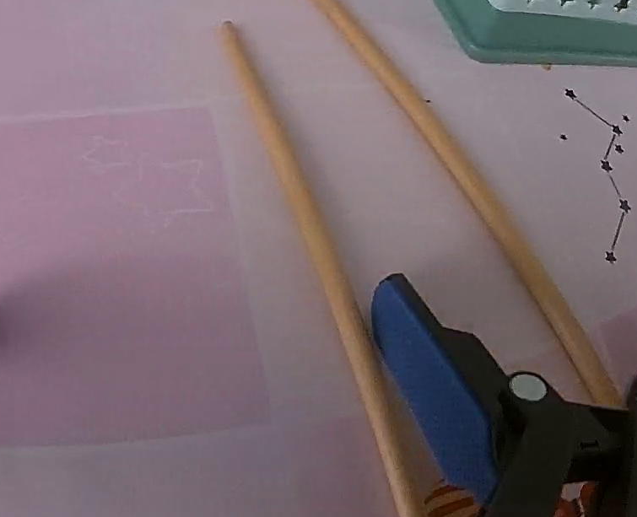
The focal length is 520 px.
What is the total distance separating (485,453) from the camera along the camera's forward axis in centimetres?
7.6

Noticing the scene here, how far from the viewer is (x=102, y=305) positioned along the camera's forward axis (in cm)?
11.9

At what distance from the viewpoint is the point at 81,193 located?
0.13 meters

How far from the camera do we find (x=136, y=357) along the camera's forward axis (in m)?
0.12

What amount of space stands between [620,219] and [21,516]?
0.20 meters

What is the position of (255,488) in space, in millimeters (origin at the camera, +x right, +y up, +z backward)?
(-11, -53, -110)

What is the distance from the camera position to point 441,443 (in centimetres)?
9.1

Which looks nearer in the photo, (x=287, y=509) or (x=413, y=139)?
(x=287, y=509)

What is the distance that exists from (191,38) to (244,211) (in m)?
0.07

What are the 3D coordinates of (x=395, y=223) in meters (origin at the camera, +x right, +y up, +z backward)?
(0.022, 0.009, -0.147)

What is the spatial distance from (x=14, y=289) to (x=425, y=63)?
155 millimetres

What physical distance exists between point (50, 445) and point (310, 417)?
0.06 m

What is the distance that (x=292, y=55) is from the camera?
0.17 m

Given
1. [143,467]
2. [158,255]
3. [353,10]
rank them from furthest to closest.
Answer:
[353,10], [158,255], [143,467]

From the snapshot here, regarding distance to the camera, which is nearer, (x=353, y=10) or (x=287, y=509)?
(x=287, y=509)

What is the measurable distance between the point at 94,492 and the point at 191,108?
0.367 ft

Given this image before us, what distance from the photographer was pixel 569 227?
0.16 m

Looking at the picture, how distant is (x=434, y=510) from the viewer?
0.12 metres

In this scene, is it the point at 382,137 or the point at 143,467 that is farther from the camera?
the point at 382,137

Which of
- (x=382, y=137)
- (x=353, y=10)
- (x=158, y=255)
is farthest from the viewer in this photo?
(x=353, y=10)

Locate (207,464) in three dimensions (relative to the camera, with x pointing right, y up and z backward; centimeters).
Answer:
(-2.2, -4.7, -11.0)

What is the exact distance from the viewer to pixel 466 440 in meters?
0.08

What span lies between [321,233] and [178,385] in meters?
0.05
